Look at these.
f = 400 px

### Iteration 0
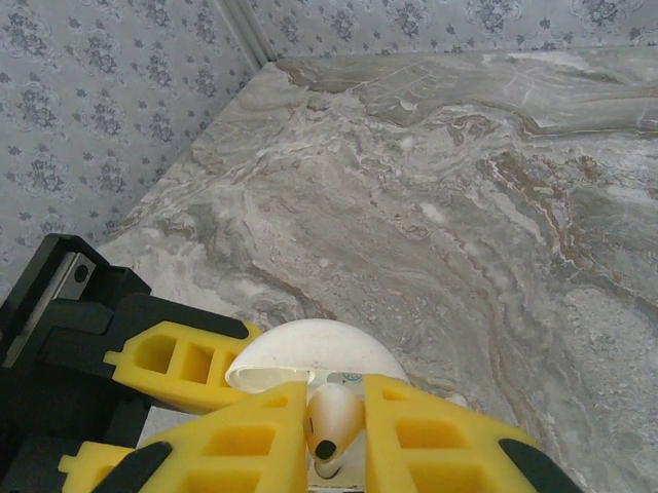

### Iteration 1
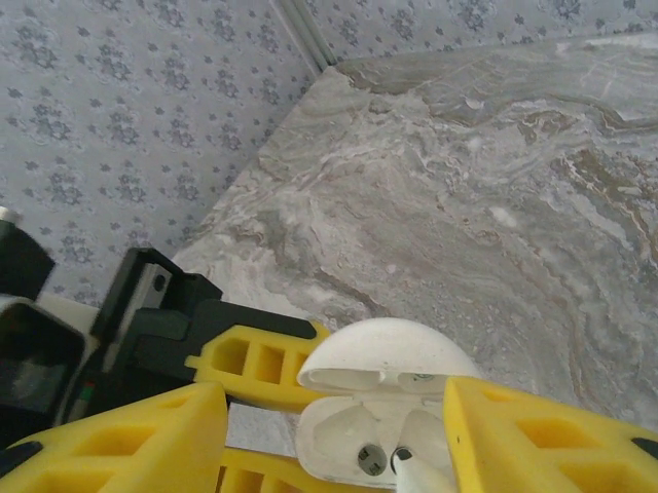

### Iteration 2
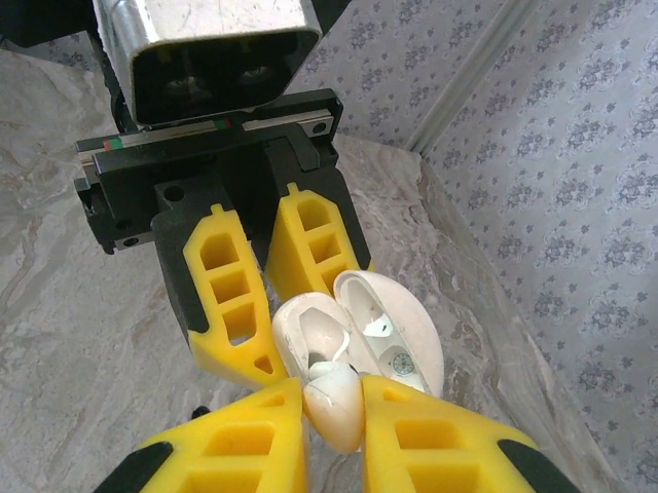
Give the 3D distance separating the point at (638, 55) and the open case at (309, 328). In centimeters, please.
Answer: Going straight from the point at (638, 55) to the open case at (309, 328) covers 66.5cm.
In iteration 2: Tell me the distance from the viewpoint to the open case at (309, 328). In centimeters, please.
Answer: The open case at (309, 328) appears at a camera distance of 11.9cm.
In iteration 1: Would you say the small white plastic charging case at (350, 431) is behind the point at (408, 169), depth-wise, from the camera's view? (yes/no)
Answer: No
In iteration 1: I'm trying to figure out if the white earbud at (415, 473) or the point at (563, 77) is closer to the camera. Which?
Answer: Comparing how far the white earbud at (415, 473) and the point at (563, 77) are from the camera, the nearer is the white earbud at (415, 473).
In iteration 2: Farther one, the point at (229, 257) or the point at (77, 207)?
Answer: Of the pair the point at (229, 257) and the point at (77, 207), the one farther out is the point at (77, 207).
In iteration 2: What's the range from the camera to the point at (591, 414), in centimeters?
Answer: The point at (591, 414) sits 54.3cm from the camera.
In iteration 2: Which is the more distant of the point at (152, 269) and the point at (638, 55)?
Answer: Between the point at (152, 269) and the point at (638, 55), the one lying at greater depth is the point at (638, 55).
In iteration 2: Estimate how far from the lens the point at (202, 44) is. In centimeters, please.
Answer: The point at (202, 44) is at a depth of 7.9cm.
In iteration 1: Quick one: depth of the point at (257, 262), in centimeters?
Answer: The photo places the point at (257, 262) at a depth of 50.8cm.
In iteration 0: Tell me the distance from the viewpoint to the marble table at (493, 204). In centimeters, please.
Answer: From the lens, the marble table at (493, 204) is about 36.1cm away.
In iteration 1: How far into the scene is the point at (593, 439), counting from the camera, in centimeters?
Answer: In camera coordinates, the point at (593, 439) has a depth of 6.4cm.
